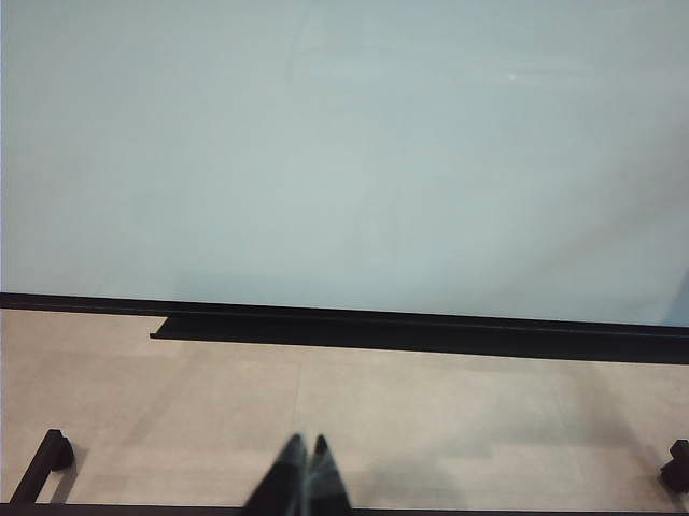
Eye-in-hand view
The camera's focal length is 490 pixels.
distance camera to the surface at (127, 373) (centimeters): 35
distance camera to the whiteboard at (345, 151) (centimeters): 32
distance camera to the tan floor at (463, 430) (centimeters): 32
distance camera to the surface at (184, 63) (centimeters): 30
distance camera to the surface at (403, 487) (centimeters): 29
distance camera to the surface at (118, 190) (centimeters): 35
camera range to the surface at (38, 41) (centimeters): 30
